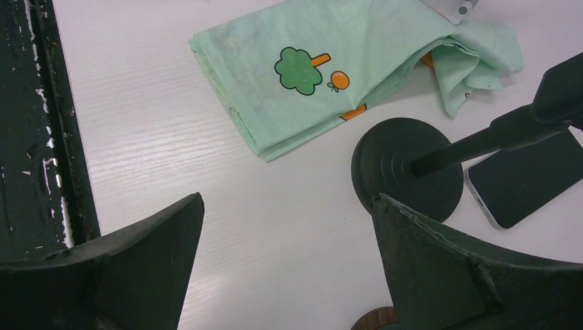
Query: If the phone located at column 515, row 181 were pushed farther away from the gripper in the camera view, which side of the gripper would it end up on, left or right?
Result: Right.
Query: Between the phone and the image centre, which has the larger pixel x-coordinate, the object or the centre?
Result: The object.
